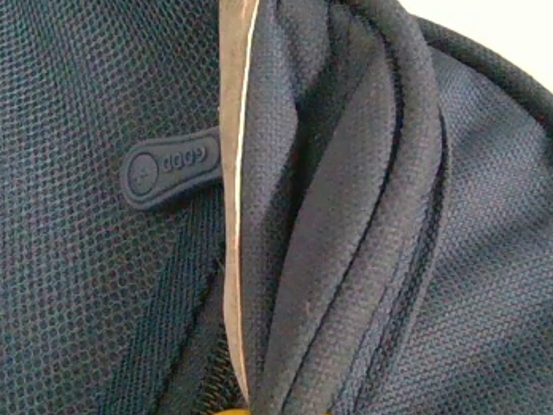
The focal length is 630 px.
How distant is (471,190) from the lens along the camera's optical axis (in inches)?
4.56

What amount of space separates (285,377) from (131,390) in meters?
0.052

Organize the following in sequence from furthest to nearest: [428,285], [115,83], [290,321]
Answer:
[115,83], [428,285], [290,321]

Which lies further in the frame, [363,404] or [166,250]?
[166,250]

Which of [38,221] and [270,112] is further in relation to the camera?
[38,221]

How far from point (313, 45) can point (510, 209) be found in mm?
48

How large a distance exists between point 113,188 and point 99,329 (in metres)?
0.030

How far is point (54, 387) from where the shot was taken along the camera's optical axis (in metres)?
0.121

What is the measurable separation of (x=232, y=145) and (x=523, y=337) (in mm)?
61

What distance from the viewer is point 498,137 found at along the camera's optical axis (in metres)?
0.122

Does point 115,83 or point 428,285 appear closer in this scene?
point 428,285

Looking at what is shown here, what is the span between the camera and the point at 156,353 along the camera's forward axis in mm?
118

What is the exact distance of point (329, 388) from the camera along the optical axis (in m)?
0.074

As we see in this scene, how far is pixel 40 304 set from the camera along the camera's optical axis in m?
0.127

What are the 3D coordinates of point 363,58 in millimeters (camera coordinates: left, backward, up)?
(-13, -98, 23)

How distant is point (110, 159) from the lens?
0.439 feet

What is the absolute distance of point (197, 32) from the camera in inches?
5.13

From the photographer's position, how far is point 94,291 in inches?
4.95

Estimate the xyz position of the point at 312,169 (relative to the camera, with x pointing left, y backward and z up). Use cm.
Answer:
(-0.6, -9.9, 0.6)

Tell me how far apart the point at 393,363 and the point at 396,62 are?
0.154ft

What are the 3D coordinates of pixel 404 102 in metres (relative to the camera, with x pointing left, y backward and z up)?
(-0.018, -0.090, 0.015)

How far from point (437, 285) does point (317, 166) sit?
0.031 metres

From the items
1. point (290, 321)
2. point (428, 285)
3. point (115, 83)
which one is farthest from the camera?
point (115, 83)
